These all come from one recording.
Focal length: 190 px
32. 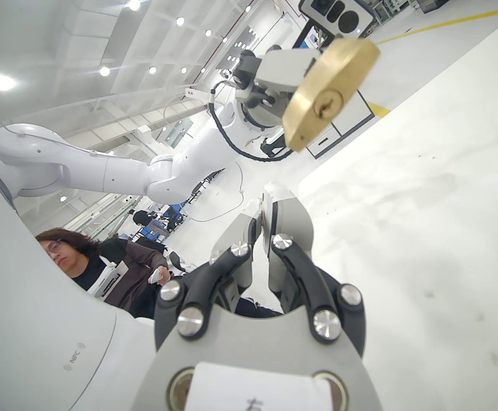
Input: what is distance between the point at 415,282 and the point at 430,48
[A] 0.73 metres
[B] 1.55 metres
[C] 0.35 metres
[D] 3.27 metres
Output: D
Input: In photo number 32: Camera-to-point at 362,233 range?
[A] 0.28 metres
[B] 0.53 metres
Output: A
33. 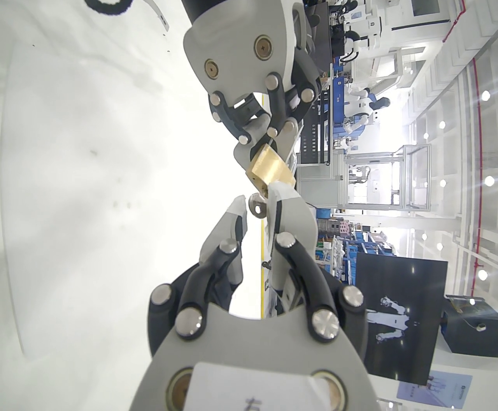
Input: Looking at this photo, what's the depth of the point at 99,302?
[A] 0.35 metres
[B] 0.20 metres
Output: B
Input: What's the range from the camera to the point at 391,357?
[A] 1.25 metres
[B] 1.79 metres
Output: B
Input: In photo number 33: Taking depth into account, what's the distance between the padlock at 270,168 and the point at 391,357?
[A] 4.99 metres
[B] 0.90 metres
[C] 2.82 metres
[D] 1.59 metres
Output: C
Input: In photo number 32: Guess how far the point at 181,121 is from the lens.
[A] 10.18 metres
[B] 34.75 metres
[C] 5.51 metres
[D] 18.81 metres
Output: C
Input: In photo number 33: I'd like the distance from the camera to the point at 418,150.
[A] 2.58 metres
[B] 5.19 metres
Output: A
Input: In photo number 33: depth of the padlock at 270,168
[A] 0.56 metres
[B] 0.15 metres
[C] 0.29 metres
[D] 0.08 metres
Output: B
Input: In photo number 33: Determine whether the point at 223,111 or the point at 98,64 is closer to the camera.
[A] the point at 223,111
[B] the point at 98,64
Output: A
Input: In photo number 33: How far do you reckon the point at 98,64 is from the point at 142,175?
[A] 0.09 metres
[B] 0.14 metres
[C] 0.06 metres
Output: B
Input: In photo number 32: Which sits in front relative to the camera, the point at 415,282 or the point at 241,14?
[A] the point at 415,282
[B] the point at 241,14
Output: A
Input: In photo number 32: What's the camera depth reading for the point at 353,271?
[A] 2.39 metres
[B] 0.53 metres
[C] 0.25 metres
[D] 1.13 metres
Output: C
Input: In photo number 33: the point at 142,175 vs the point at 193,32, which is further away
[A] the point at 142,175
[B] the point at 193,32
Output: A
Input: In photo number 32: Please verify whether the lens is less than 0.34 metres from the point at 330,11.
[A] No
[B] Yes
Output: B
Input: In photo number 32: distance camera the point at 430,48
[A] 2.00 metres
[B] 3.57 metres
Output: A
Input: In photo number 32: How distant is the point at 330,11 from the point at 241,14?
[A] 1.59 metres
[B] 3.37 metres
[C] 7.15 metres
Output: C
